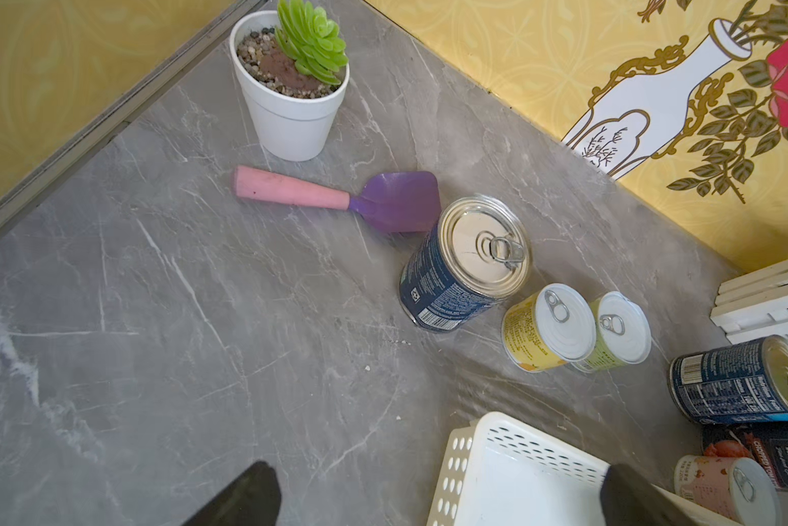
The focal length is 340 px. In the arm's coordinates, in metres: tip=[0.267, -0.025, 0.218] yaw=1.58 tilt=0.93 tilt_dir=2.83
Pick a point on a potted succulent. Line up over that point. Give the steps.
Potted succulent: pixel (287, 43)
Going straight down, the gripper lands at: (334, 456)
Offset right in the image: about -0.078 m
Offset up in the image: about 0.278 m
Image right, in the arm's axes = (cos(yaw), sin(yaw)) = (cos(1.58), sin(1.58)) = (-0.009, 1.000)
Image up, in the arm's axes = (-sin(yaw), cos(yaw)) = (-1.000, -0.009)
Move = offset right * image right + offset up * image up = -0.078 * (-0.009, 1.000) + 0.278 * (-1.000, -0.009) = (-0.277, -0.081) m
Goal = tip + move = (0.267, -0.025) + (-0.277, -0.081) = (-0.010, -0.106) m
Distance to move = sqrt((-0.277)^2 + (-0.081)^2) = 0.289 m
Already lined up (within 0.02 m)? 0.289 >= 0.02, so no
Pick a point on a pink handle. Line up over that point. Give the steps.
Pink handle: pixel (263, 186)
Going straight down, the gripper lands at: (334, 456)
Offset right in the image: about -0.086 m
Offset up in the image: about 0.205 m
Image right, in the arm's axes = (cos(yaw), sin(yaw)) = (cos(1.58), sin(1.58)) = (-0.009, 1.000)
Image up, in the arm's axes = (-sin(yaw), cos(yaw)) = (-1.000, -0.009)
Move = offset right * image right + offset up * image up = -0.086 * (-0.009, 1.000) + 0.205 * (-1.000, -0.009) = (-0.204, -0.088) m
Goal = tip + move = (0.267, -0.025) + (-0.204, -0.088) = (0.063, -0.113) m
Distance to move = sqrt((-0.204)^2 + (-0.088)^2) = 0.222 m
Already lined up (within 0.02 m)? 0.222 >= 0.02, so no
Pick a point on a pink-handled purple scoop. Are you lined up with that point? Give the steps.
Pink-handled purple scoop: pixel (396, 202)
Going straight down, the gripper lands at: (334, 456)
Offset right in the image: about 0.039 m
Offset up in the image: about 0.234 m
Image right, in the arm's axes = (cos(yaw), sin(yaw)) = (cos(1.58), sin(1.58)) = (-0.009, 1.000)
Image up, in the arm's axes = (-sin(yaw), cos(yaw)) = (-1.000, -0.009)
Move = offset right * image right + offset up * image up = 0.039 * (-0.009, 1.000) + 0.234 * (-1.000, -0.009) = (-0.234, 0.037) m
Goal = tip + move = (0.267, -0.025) + (-0.234, 0.037) = (0.033, 0.012) m
Distance to move = sqrt((-0.234)^2 + 0.037^2) = 0.237 m
Lined up (within 0.02 m)? 0.237 >= 0.02, so no
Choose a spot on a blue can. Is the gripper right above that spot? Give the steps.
Blue can: pixel (750, 381)
Going straight down, the gripper lands at: (334, 456)
Offset right in the image: about 0.423 m
Offset up in the image: about 0.063 m
Image right, in the arm's axes = (cos(yaw), sin(yaw)) = (cos(1.58), sin(1.58)) = (-0.009, 1.000)
Image up, in the arm's axes = (-sin(yaw), cos(yaw)) = (-1.000, -0.009)
Move = offset right * image right + offset up * image up = 0.423 * (-0.009, 1.000) + 0.063 * (-1.000, -0.009) = (-0.067, 0.422) m
Goal = tip + move = (0.267, -0.025) + (-0.067, 0.422) = (0.200, 0.397) m
Distance to move = sqrt((-0.067)^2 + 0.422^2) = 0.427 m
Lined up (within 0.02 m)? 0.427 >= 0.02, so no
